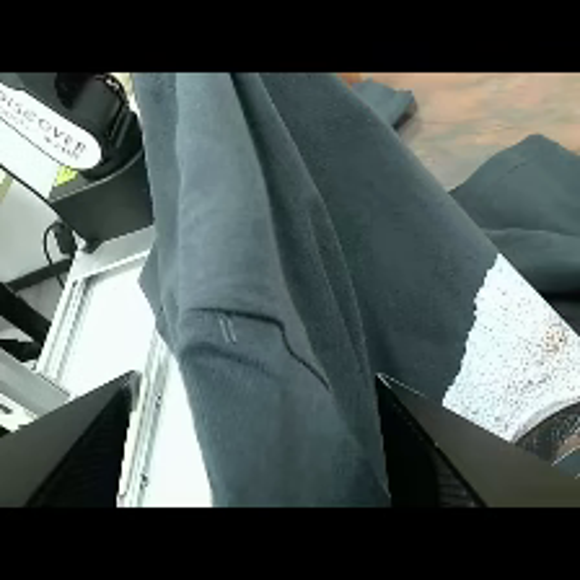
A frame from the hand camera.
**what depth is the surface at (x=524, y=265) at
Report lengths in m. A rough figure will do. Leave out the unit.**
0.39

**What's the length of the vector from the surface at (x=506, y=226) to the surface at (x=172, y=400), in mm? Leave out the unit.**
291

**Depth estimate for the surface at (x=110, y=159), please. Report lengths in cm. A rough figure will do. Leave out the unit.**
59

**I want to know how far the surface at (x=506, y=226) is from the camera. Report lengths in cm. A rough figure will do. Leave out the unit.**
42

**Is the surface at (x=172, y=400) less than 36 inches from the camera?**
Yep.

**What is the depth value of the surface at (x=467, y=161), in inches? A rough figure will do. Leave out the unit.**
19

